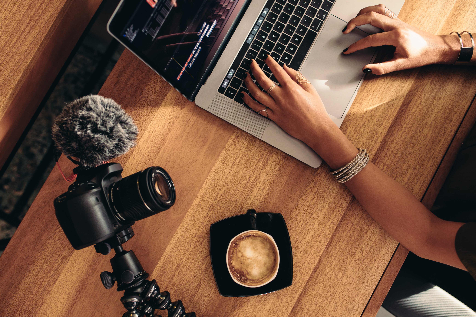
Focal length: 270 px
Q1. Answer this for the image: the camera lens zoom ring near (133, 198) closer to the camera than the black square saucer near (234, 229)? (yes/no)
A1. Yes

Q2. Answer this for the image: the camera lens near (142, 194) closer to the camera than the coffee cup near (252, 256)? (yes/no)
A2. Yes

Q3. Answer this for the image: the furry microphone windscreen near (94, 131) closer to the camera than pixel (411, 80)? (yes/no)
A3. Yes

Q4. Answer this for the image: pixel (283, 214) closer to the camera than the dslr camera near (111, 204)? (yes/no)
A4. No

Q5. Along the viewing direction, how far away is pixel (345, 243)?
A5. 0.440 meters

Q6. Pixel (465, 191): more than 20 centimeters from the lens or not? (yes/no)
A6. Yes

